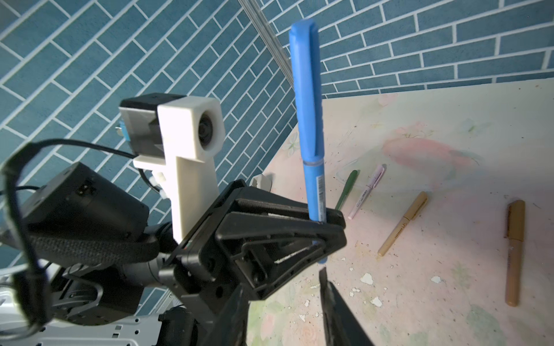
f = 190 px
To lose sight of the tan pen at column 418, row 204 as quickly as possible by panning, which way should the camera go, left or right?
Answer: left
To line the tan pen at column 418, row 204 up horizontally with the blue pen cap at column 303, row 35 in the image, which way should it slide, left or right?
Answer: left
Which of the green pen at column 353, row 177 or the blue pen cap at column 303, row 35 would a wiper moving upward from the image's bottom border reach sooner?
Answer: the green pen
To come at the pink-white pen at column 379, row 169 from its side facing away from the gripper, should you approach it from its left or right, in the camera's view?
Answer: right
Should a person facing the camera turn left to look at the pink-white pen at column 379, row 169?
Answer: yes
